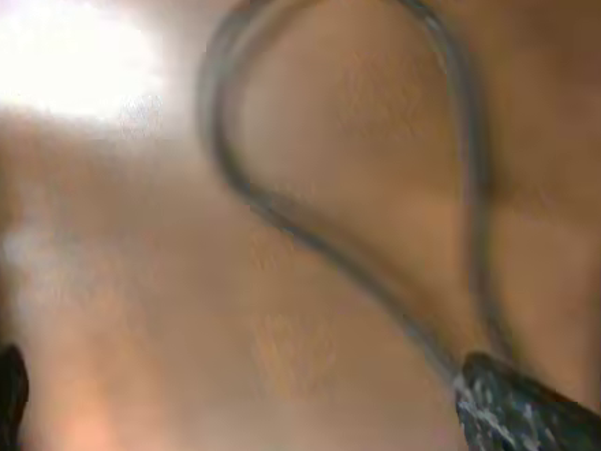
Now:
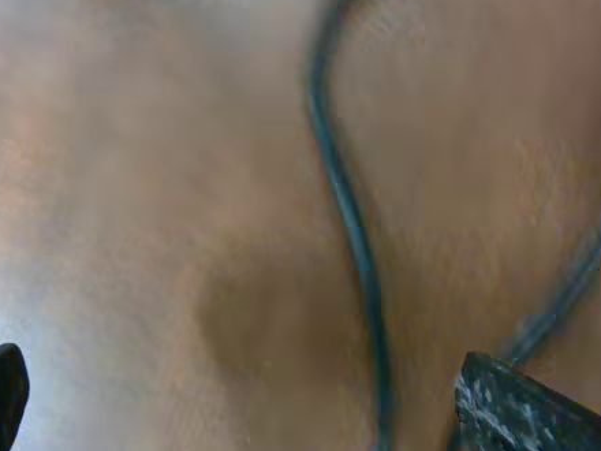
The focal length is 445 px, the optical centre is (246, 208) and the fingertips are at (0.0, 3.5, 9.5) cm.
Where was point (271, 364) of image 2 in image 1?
[340, 358]
